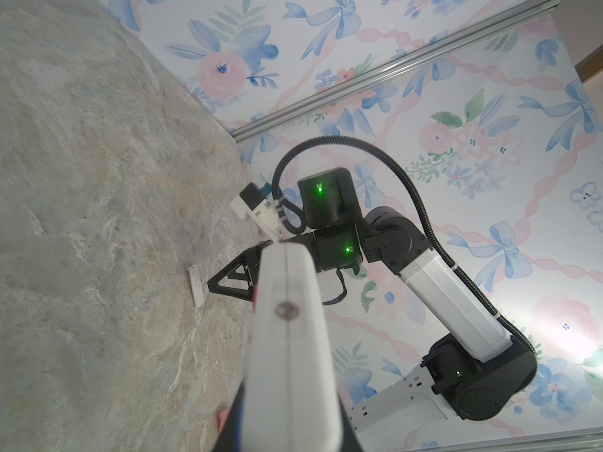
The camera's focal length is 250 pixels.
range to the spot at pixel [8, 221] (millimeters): 183
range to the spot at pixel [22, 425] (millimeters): 158
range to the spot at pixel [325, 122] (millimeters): 831
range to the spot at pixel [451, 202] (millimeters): 746
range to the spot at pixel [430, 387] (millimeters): 399
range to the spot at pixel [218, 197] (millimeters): 568
